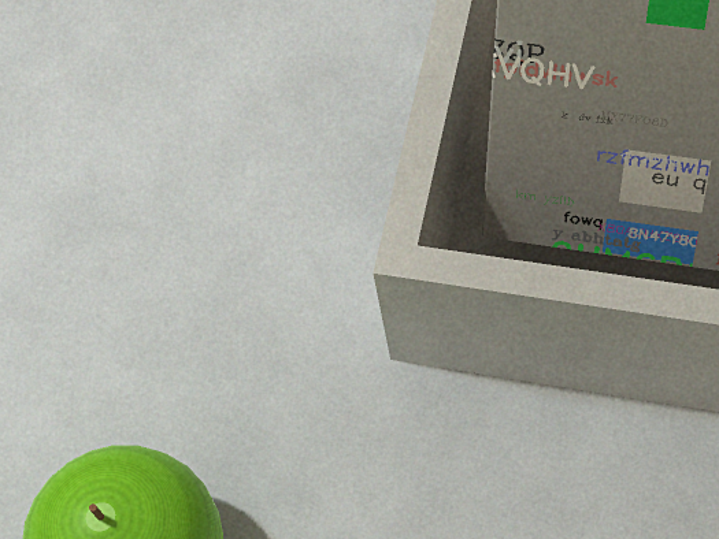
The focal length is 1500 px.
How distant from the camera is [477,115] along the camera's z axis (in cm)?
62.2

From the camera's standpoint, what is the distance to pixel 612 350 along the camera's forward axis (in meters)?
0.53

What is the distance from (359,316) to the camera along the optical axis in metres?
0.59

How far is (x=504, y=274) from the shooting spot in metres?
0.51

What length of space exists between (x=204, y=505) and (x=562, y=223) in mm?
166

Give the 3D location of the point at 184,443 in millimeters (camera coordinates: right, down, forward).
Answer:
(-67, 66, 573)

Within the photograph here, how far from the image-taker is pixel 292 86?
0.64 m

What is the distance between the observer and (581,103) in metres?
0.52

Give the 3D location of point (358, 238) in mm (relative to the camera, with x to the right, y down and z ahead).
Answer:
(-1, -12, 605)

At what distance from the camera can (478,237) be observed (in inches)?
23.50

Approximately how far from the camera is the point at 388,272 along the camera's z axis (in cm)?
51.3

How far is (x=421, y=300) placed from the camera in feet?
1.72

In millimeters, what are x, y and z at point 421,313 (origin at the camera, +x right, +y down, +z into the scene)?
(22, 16, 535)
